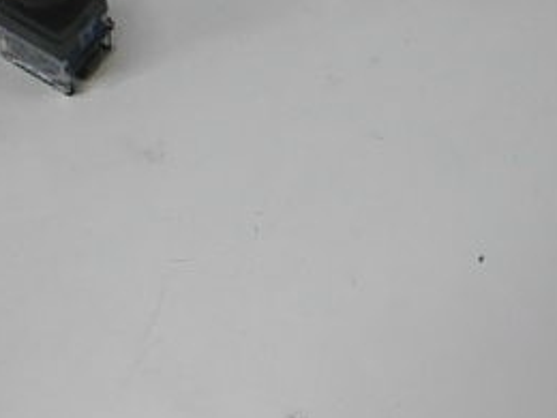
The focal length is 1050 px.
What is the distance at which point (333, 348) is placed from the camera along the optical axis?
370mm

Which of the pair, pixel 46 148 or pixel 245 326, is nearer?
pixel 245 326

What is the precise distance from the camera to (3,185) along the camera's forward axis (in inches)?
15.24

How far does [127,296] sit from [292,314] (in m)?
0.06

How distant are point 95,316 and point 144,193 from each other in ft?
0.17

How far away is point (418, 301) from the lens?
38.0cm

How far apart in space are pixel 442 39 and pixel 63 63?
153 millimetres

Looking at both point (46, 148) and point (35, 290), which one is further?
point (46, 148)

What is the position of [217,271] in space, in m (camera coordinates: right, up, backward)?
(-0.022, -0.022, -0.379)

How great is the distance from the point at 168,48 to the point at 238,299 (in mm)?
109

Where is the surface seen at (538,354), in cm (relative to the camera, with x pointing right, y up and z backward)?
(9.3, -5.2, -37.5)

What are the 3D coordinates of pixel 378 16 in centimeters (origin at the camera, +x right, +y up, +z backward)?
(4.1, 7.9, -43.3)

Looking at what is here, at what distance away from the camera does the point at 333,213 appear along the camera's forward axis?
393 mm

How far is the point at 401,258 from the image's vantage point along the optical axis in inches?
15.23

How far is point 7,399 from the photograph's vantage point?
354 mm

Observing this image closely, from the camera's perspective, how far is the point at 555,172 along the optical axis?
40.8 cm

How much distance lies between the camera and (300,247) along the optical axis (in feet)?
1.27

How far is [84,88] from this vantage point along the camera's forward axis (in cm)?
40.7

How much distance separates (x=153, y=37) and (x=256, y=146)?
0.06 metres

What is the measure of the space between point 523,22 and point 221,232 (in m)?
0.16
